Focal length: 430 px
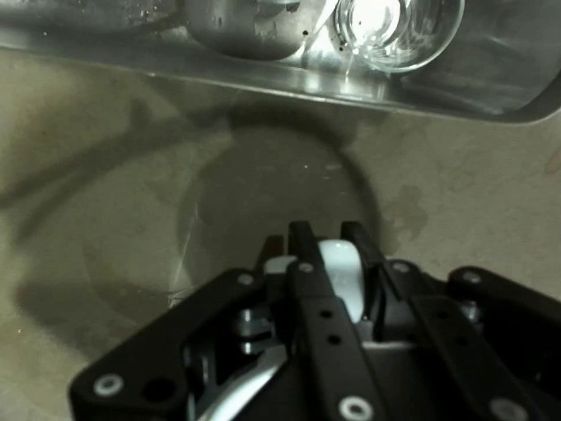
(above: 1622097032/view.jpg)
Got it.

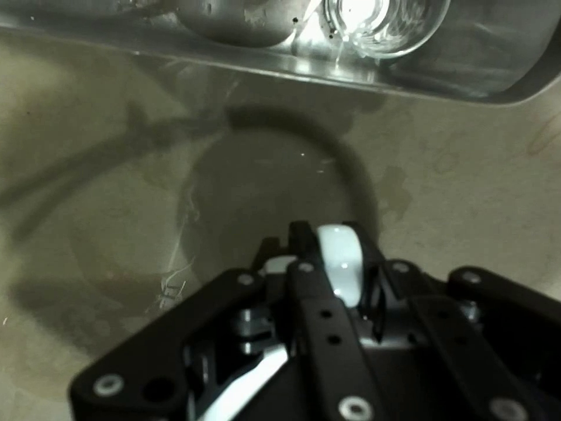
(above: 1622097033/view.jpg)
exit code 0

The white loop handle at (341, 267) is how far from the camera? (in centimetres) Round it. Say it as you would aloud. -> fourteen centimetres
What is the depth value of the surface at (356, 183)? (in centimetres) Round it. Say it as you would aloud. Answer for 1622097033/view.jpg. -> twenty centimetres
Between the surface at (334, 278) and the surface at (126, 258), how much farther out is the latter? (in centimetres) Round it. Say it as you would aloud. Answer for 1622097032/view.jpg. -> five centimetres
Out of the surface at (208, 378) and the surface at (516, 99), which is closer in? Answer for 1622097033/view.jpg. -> the surface at (208, 378)
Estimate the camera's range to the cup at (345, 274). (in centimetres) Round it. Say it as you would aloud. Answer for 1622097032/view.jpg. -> fourteen centimetres
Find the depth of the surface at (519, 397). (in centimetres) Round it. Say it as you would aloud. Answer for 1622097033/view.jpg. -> seven centimetres
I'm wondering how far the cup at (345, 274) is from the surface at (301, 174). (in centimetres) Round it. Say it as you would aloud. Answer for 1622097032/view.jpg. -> six centimetres
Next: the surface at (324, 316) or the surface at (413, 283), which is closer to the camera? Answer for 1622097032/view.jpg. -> the surface at (324, 316)
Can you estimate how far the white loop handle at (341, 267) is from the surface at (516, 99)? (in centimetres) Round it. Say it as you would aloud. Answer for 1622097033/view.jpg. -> twelve centimetres
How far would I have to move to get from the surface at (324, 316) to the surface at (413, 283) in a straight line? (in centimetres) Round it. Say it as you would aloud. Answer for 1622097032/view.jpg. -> four centimetres
